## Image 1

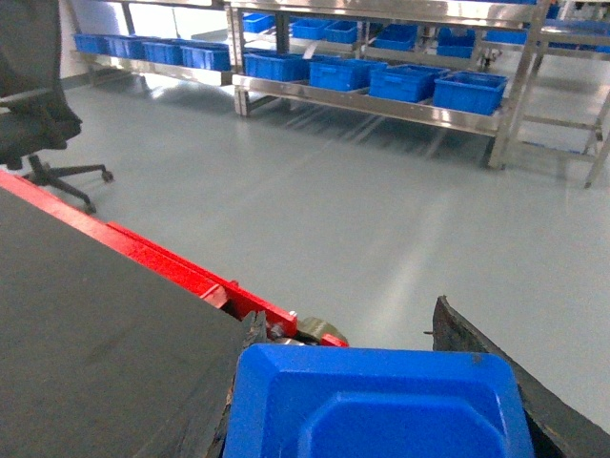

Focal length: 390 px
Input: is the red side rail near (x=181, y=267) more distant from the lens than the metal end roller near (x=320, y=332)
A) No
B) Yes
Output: B) Yes
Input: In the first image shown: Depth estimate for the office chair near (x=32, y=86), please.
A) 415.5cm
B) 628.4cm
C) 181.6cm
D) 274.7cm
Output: C) 181.6cm
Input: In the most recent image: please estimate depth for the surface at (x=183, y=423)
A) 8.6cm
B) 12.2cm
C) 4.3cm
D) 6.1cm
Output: D) 6.1cm
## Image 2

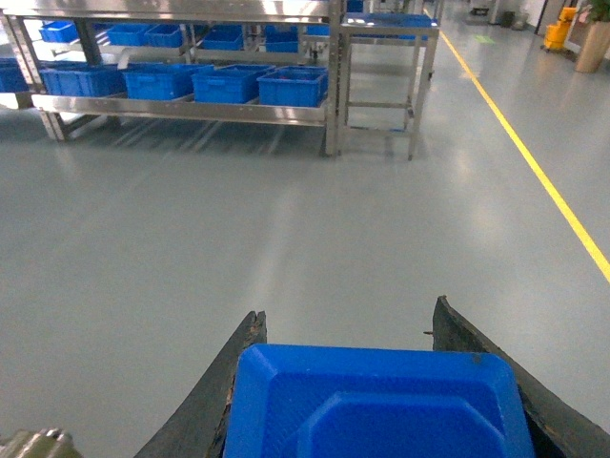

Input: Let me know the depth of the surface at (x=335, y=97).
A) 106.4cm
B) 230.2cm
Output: B) 230.2cm
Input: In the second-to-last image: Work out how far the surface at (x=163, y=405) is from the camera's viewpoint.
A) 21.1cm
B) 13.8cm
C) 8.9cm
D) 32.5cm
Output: D) 32.5cm
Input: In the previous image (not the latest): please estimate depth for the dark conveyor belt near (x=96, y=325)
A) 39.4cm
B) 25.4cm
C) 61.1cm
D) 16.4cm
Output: A) 39.4cm
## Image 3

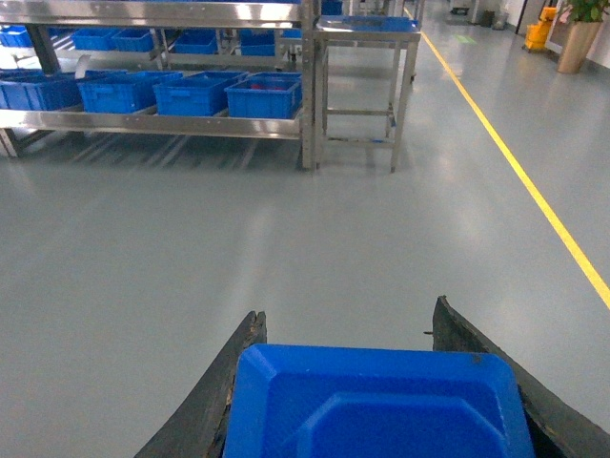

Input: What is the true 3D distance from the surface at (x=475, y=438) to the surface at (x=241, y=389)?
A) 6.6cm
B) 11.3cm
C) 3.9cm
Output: C) 3.9cm
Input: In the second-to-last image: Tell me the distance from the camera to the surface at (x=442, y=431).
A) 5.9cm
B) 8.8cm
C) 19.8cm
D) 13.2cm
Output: A) 5.9cm
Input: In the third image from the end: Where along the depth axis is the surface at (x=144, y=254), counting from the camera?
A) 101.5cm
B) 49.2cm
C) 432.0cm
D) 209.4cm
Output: B) 49.2cm
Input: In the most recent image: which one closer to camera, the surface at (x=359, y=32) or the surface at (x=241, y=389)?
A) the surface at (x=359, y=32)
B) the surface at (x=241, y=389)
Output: B) the surface at (x=241, y=389)
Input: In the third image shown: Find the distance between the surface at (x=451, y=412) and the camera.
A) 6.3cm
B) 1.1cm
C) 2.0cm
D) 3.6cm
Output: A) 6.3cm
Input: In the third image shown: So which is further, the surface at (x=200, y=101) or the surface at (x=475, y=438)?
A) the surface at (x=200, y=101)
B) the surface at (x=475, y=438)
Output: A) the surface at (x=200, y=101)
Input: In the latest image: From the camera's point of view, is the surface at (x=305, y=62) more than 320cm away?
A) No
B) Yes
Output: A) No
